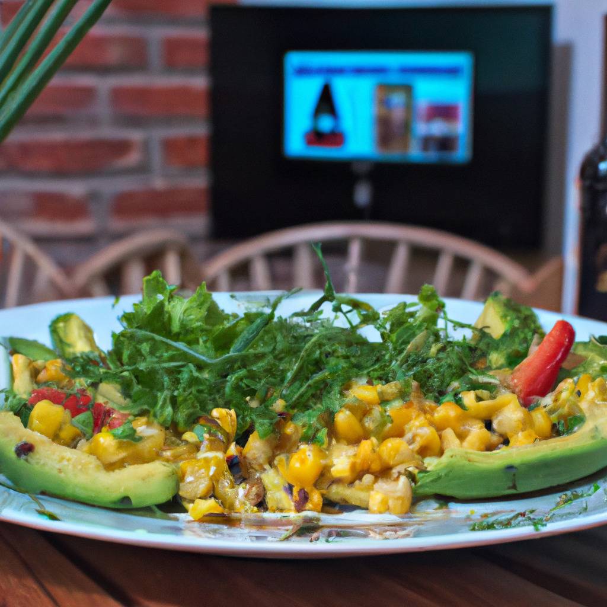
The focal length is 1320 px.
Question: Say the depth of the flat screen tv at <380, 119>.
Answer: 94.5 inches

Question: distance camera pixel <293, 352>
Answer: 44.2 inches

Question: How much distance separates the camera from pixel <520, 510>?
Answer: 39.6 inches

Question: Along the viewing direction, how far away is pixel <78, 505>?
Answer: 39.7 inches

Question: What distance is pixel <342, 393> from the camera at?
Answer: 42.4 inches

